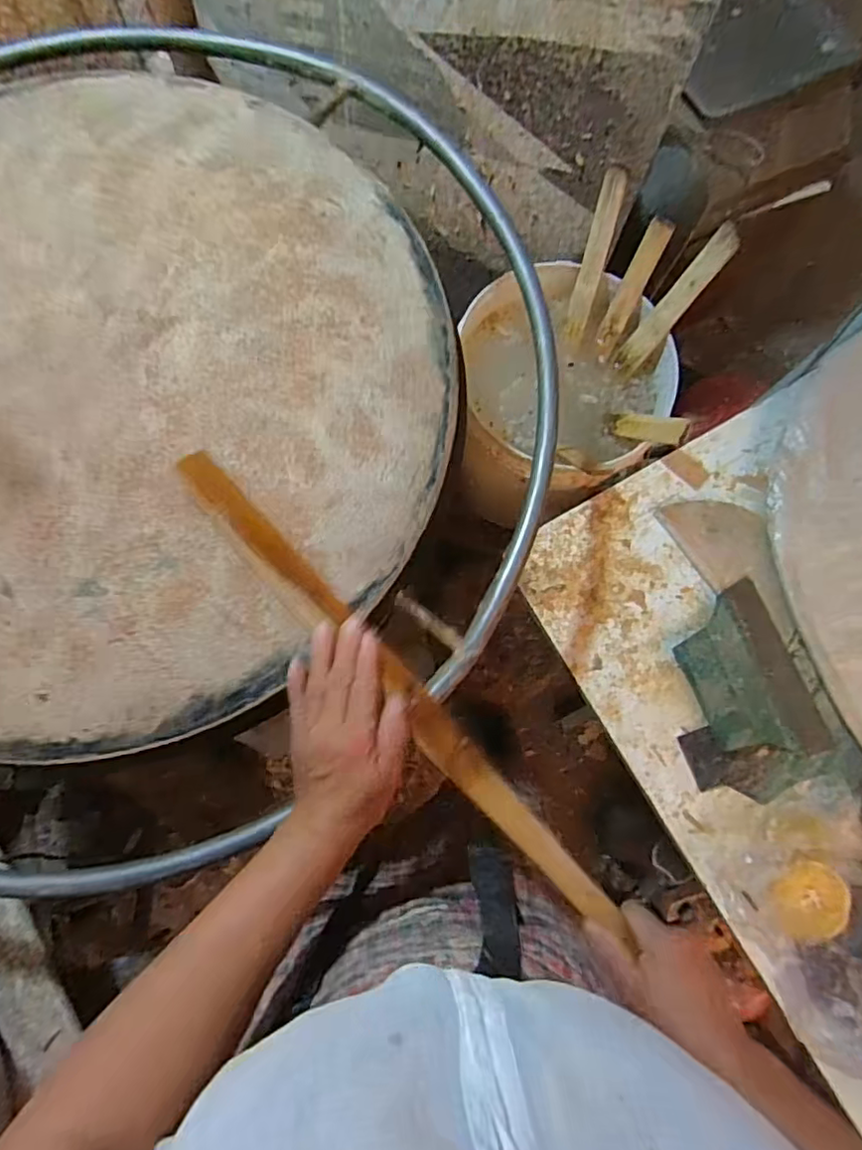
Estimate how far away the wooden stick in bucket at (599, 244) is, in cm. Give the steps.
Edge pixels: (619, 167), (571, 342)
Actual size ≈ 23.0 cm
Size in pixels = √((619 - 571)² + (342 - 167)²) = 181 px
Focal length ≈ 590 px
Depth = focal length · actual size / size in pixels = 590 · 23.0 / 181 = 75.0 cm
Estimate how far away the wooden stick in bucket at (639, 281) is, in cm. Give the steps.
Edge pixels: (664, 221), (599, 356)
Actual size ≈ 19.2 cm
Size in pixels = √((664 - 599)² + (356 - 221)²) = 150 px
Depth = focal length · actual size / size in pixels = 590 · 19.2 / 150 = 75.5 cm
